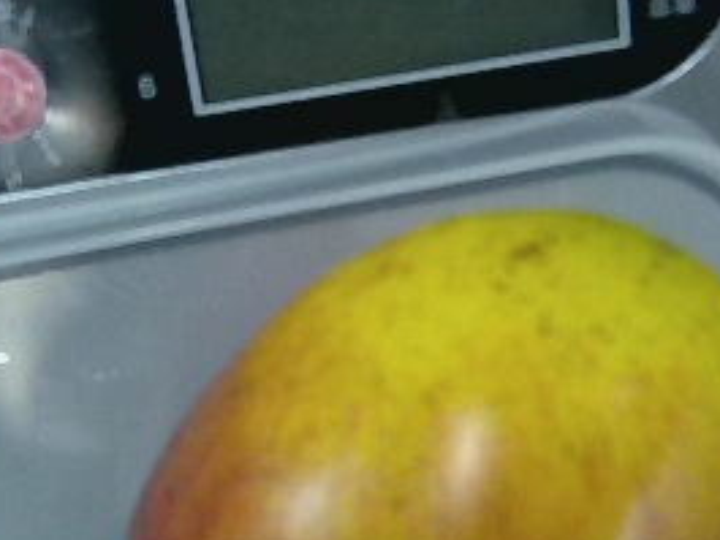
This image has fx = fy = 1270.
| depth at pixel (645,107) | 16.6 centimeters |
| depth at pixel (525,175) | 15.7 centimeters |
| depth at pixel (259,533) | 12.0 centimeters |
| depth at pixel (539,402) | 12.3 centimeters |
| depth at pixel (626,462) | 12.3 centimeters |
